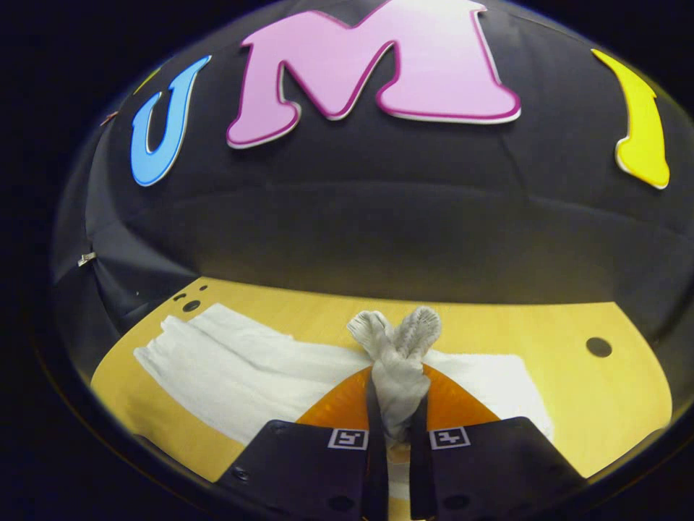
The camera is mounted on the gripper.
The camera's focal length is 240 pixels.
the surface at 436,126 z-depth:
29.2 cm
the surface at 450,139 depth (from camera):
29.7 cm
the surface at 210,182 depth (from camera):
50.2 cm
Euclidean distance the surface at 476,144 to the surface at 210,280:
94.3 cm
sensor-to-surface at 476,144 distance:
29.0 cm
the surface at 210,280 observed depth:
79.2 cm
the surface at 436,126–the surface at 210,182 distance:
54.4 cm
